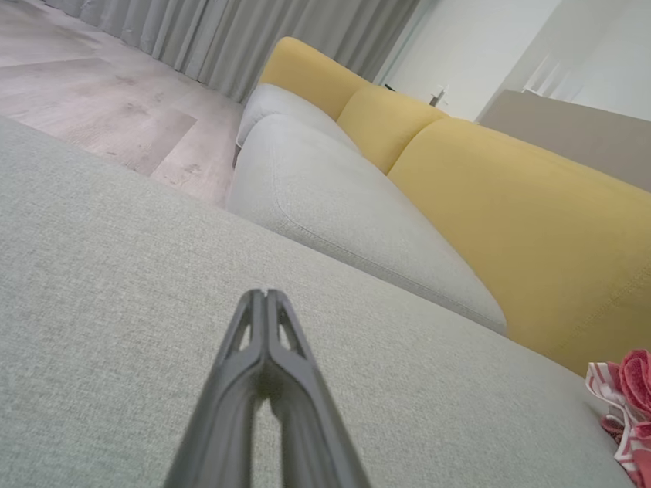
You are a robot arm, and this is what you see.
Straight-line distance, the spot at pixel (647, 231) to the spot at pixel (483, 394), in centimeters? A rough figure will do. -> 62
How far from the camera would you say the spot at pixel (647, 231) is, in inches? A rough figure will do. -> 30
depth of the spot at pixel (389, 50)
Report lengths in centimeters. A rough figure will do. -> 355
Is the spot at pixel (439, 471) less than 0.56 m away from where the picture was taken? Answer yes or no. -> Yes.
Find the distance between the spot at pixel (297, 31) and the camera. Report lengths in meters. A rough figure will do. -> 3.33
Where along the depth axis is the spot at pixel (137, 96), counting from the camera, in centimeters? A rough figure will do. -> 196
